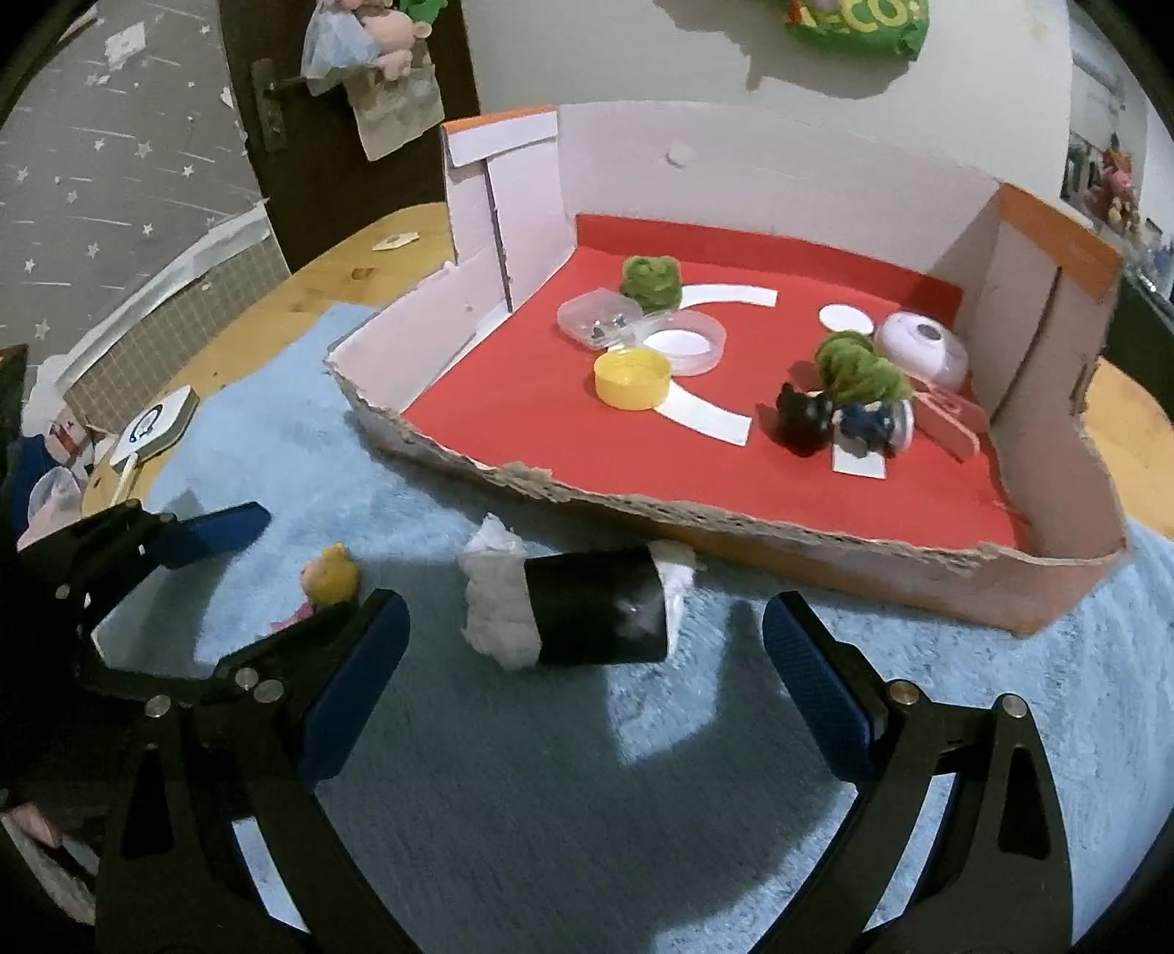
est. distance the pink-white round case at 921,346 to the yellow cap at 633,379:
137 millimeters
the yellow cap at 633,379 width, estimated:
30 millimeters
camera-to-yellow cap at 633,379 distance:
172 millimeters
